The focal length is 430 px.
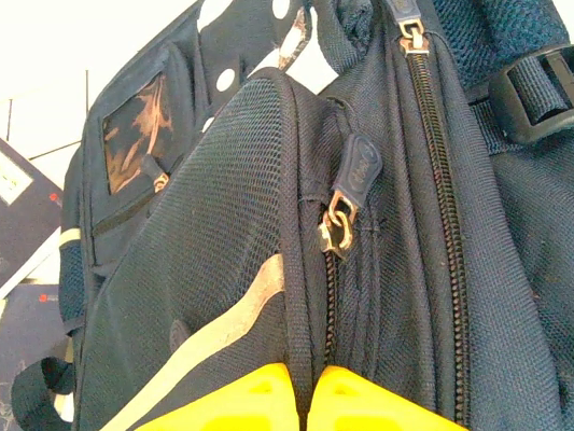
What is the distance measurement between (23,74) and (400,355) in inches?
22.20

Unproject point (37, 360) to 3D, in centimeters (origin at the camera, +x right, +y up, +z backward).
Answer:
(-20.5, -11.9, -34.8)

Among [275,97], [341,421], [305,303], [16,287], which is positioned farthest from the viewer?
[16,287]

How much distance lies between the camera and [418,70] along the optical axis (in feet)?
0.47

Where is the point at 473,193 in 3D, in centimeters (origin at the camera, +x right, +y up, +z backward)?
(5.6, 0.7, -12.6)

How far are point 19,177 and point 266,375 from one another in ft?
1.49

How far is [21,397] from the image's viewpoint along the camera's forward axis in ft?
1.04

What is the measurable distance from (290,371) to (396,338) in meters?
0.04

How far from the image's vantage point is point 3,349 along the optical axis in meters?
0.36

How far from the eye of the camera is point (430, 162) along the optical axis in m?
0.13

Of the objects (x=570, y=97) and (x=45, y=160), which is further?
(x=45, y=160)

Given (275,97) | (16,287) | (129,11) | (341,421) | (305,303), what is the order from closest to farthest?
(341,421), (305,303), (275,97), (16,287), (129,11)

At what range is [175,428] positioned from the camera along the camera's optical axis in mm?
65

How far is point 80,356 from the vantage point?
0.32m

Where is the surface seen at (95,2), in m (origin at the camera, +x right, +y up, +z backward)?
(-0.204, 0.227, -0.466)

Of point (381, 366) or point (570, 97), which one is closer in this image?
point (381, 366)

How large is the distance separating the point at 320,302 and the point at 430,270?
3.4cm

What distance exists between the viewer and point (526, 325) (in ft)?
0.37

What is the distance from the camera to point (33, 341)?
0.36 meters

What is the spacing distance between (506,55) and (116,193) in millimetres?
303

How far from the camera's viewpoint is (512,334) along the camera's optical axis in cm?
11.3

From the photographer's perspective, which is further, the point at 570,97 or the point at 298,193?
the point at 570,97

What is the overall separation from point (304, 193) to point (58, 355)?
1.047 feet
